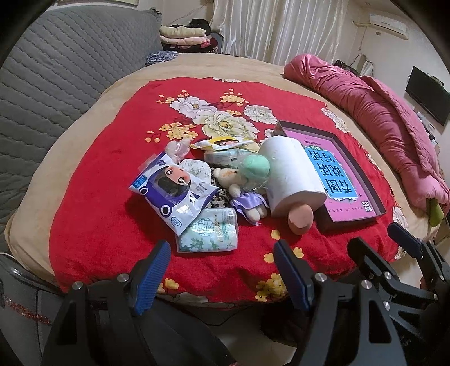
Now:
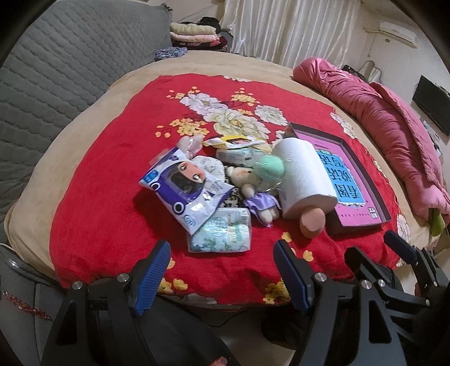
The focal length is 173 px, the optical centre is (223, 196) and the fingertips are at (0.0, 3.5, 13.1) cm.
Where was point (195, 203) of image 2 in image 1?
[181, 205]
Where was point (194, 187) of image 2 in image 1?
[179, 190]
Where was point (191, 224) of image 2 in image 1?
[178, 226]
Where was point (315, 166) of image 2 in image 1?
[302, 163]
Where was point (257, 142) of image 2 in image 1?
[245, 142]
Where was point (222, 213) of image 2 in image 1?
[209, 213]
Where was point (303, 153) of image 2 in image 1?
[288, 150]
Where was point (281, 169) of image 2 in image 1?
[267, 168]
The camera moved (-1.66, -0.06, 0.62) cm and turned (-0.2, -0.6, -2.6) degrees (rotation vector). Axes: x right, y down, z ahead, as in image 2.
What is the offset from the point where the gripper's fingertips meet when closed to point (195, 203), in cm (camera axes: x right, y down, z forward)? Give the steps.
In image 1: (181, 205)
Lens distortion: too large to triangulate
Estimated depth ≈ 19.2 cm
Right of the camera = (x - centre x) * depth / focal length = (195 - 223) * 19.2 / 173 = -3.1 cm
Down from the camera = (y - centre y) * depth / focal length = (203 - 196) * 19.2 / 173 = 0.8 cm
From the fingertips = (right, down, depth) - fingertips = (-3.1, 0.8, 19.2) - (0.0, 3.5, 13.1) = (-3.1, -2.7, 6.1) cm
Would the fingertips close on that exact spot? no
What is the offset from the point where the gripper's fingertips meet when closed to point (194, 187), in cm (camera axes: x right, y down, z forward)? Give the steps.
In image 1: (179, 190)
Lens distortion: small
Corrected for the turn = (179, 190) rotated by (0.2, 0.6, 2.6) degrees = (181, 187)
Disparity in x = 181 - 194 = -13 px
Pixels from centre = 181 - 223 = -42 px
Depth = (focal length * move right - pixels from centre * move ahead) / disparity = (173 * (-1.66) - (-42) * 0.62) / (-13) = (-287.18 - (-26.04)) / (-13) = -261.14 / (-13) = 20.1 cm
Right of the camera = (x - centre x) * depth / focal length = (194 - 223) * 20.1 / 173 = -3.4 cm
Down from the camera = (y - centre y) * depth / focal length = (187 - 196) * 20.1 / 173 = -1.0 cm
From the fingertips = (right, down, depth) - fingertips = (-3.4, -1.0, 20.1) - (0.0, 3.5, 13.1) = (-3.4, -4.5, 7.0) cm
Would the fingertips close on that exact spot? no
